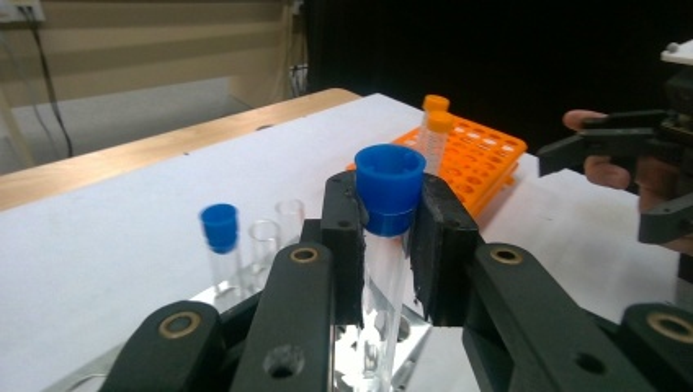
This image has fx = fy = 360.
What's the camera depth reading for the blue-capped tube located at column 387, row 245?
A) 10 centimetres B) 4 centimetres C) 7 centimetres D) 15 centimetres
A
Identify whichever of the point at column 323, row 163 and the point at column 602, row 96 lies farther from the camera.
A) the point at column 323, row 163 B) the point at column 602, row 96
B
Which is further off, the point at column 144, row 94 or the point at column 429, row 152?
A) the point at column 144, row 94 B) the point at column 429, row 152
A
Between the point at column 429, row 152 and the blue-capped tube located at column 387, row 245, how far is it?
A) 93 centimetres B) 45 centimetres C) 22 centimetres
C
